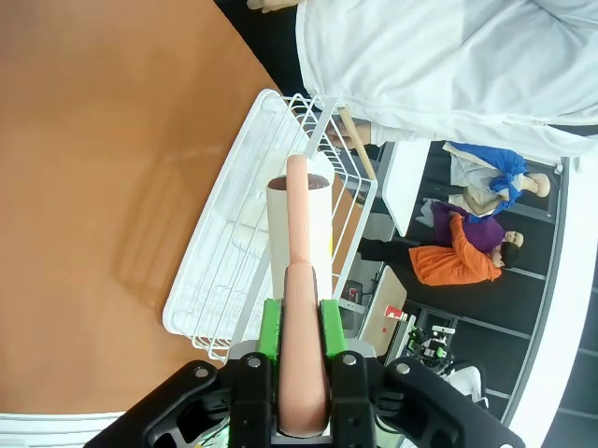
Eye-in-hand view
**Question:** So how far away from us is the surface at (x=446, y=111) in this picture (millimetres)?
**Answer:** approximately 567mm

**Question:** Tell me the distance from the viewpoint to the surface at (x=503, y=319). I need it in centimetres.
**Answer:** approximately 394.3cm

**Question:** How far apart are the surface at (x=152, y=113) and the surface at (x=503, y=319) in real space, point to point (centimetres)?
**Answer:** approximately 485.1cm

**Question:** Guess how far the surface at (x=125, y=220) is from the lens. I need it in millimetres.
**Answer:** approximately 374mm

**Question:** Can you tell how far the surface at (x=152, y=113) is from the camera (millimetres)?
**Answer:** approximately 369mm

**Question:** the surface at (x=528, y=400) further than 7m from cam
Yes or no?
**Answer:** no

